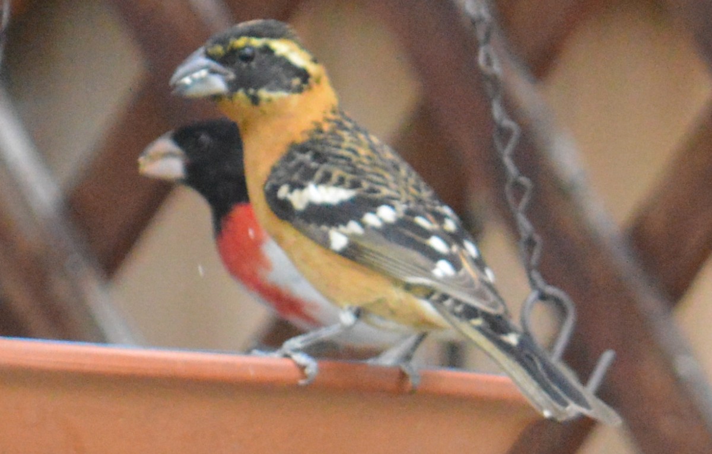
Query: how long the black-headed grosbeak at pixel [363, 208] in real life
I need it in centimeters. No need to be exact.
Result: 18 centimeters
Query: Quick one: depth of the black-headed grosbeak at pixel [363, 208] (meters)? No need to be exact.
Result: 0.51 meters
